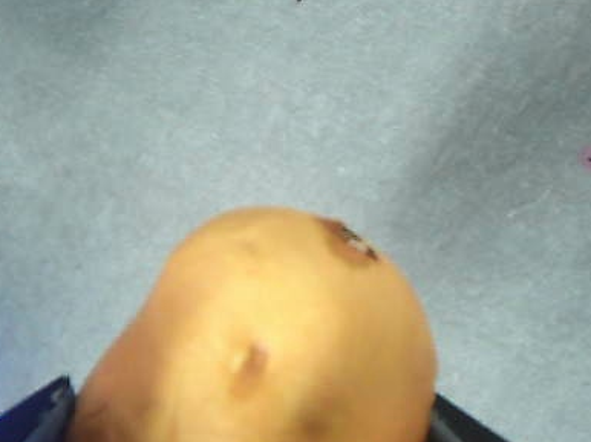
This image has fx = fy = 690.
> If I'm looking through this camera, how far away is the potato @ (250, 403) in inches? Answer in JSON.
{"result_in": 3.5}
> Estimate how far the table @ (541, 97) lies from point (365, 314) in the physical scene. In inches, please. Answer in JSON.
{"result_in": 11.1}
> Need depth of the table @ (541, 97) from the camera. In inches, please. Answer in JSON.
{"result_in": 13.8}
